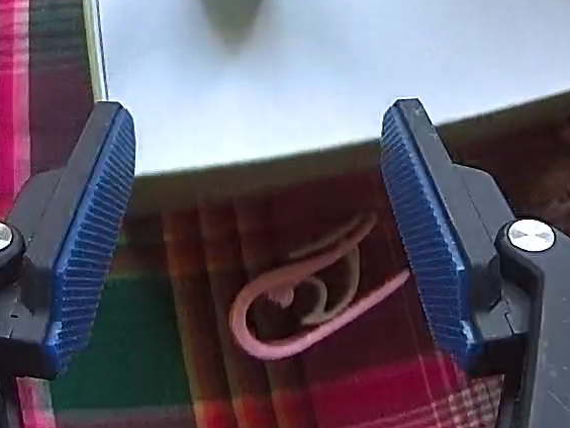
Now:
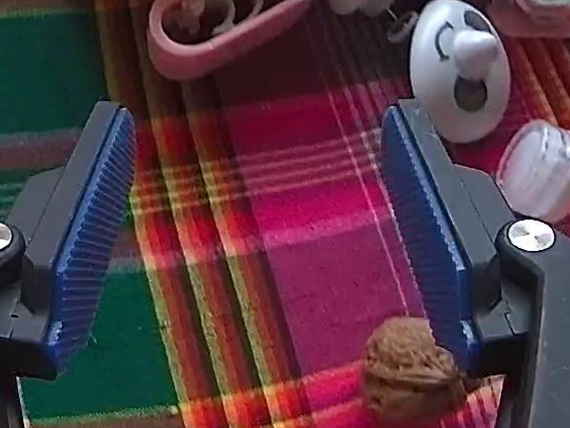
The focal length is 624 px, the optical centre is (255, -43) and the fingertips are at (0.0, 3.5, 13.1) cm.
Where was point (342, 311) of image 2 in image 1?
out of view
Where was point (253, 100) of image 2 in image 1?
[340, 374]
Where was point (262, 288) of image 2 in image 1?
out of view
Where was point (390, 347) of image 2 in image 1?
out of view
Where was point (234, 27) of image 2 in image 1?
[326, 320]
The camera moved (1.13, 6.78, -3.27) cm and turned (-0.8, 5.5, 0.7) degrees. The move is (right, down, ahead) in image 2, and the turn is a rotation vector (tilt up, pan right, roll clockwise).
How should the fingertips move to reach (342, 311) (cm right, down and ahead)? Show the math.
In image 1: out of view, so can't triangulate
Estimated depth ≈ 14.1 cm
Right of the camera ≈ 2.2 cm
Down from the camera ≈ 9.1 cm
From the fingertips = (right, down, depth) - fingertips = (2.2, 9.1, 14.1) - (0.0, 3.5, 13.1) = (2.2, 5.6, 1.0) cm
Would the fingertips close on that exact spot? no
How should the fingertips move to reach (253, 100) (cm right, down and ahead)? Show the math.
In image 1: (340, 374)
Lens distortion: too large to triangulate
Estimated depth ≈ 17.4 cm
Right of the camera = (x - centre x) * depth / focal length = (253 - 255) * 17.4 / 624 = -0.1 cm
Down from the camera = (y - centre y) * depth / focal length = (100 - (-43)) * 17.4 / 624 = 4.0 cm
From the fingertips = (right, down, depth) - fingertips = (-0.1, 4.0, 17.4) - (0.0, 3.5, 13.1) = (-0.1, 0.5, 4.3) cm
Would the fingertips close on that exact spot? no
